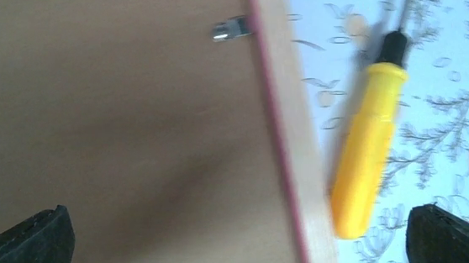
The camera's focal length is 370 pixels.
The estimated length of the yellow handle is 8.2 centimetres.
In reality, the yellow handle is 1.9 centimetres wide.
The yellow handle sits 16.2 centimetres from the camera.
